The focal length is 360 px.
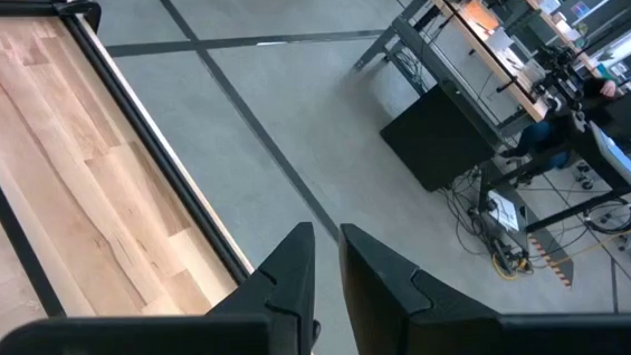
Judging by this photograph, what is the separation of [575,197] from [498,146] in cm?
252.6

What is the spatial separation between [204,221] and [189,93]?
146.1cm

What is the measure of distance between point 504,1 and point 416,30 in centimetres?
73.4

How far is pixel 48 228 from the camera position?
17.88 inches

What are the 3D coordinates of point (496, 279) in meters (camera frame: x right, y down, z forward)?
(1.279, 0.724, 2.629)

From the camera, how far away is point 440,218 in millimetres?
2628

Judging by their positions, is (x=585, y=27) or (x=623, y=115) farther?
(x=585, y=27)

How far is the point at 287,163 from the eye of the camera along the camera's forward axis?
2.011 m

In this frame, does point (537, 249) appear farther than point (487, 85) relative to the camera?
No

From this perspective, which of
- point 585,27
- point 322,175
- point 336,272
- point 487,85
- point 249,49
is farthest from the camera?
point 585,27

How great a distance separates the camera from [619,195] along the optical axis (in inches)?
95.85

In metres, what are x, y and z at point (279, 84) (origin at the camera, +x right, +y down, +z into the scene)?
(-0.234, -0.605, 2.356)

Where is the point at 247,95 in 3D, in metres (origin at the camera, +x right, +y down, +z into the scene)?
(-0.400, -0.480, 2.117)

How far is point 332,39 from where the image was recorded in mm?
3128

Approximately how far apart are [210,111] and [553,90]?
2.405 metres

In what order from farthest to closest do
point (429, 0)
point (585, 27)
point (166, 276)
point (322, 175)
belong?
point (585, 27) > point (429, 0) > point (322, 175) > point (166, 276)

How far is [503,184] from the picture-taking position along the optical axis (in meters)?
3.192

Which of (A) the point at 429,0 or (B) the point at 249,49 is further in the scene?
(A) the point at 429,0

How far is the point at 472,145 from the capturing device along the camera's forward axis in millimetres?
2383

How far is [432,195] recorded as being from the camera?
272.4 cm

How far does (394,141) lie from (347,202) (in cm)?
80.2

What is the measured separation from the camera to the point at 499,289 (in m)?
2.596

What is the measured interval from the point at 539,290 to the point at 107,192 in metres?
3.261
